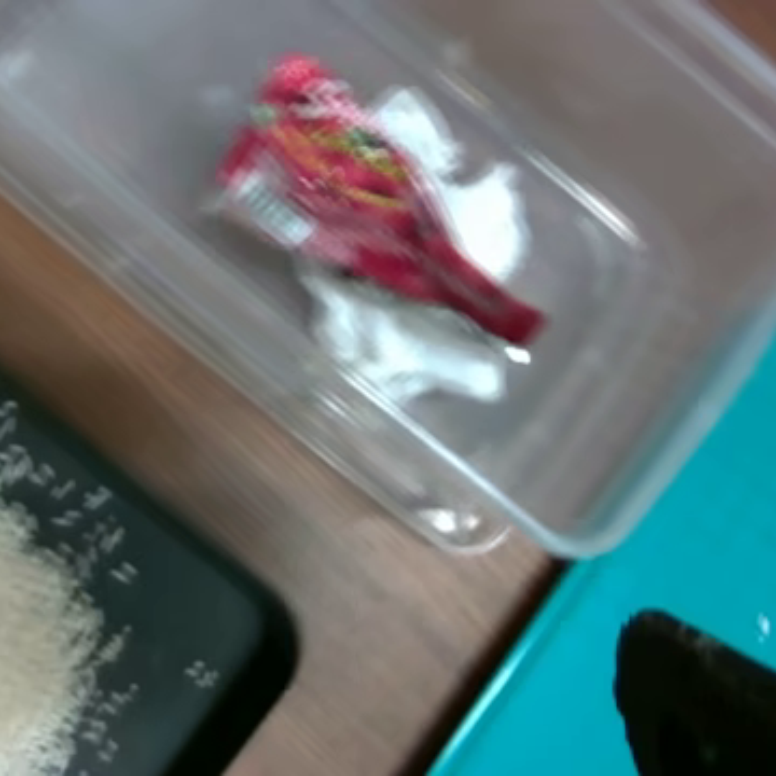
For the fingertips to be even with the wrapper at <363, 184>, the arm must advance 0.187 m.
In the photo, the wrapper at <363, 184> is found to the right of the gripper.
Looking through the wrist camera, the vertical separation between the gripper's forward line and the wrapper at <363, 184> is 0.028 m up.
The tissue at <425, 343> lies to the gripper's right.
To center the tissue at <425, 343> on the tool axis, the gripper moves 0.052 m right and 0.029 m down.
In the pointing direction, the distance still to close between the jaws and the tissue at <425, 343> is 0.176 m.
